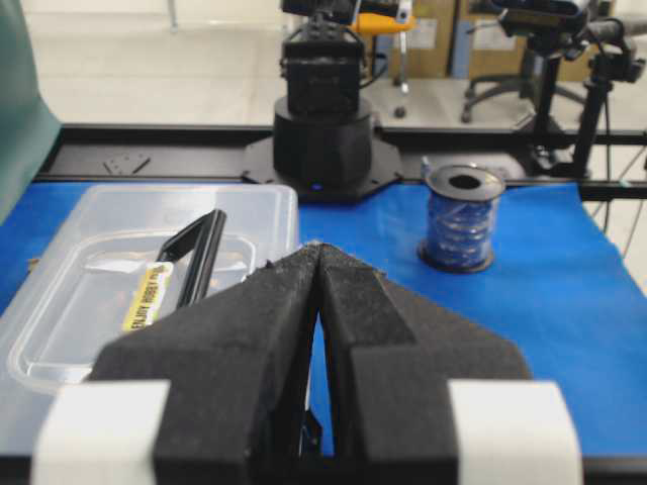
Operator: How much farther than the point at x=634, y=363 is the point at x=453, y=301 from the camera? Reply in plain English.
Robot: From the camera, the point at x=453, y=301 is more distant than the point at x=634, y=363 by 48.5cm.
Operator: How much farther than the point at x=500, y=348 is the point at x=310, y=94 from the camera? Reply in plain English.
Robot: From the camera, the point at x=310, y=94 is more distant than the point at x=500, y=348 by 63.3cm.
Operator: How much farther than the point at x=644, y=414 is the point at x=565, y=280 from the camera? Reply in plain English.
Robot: From the camera, the point at x=565, y=280 is more distant than the point at x=644, y=414 by 51.7cm.
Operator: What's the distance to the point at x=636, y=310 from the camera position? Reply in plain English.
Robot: In this image, the depth of the point at x=636, y=310 is roughly 55.9cm.
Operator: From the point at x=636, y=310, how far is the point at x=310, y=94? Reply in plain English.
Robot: distance from the point at x=636, y=310 to the point at x=310, y=94 is roughly 38.5cm
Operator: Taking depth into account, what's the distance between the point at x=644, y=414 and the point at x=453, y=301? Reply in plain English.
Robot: A straight line from the point at x=644, y=414 to the point at x=453, y=301 would be 49.4cm long.
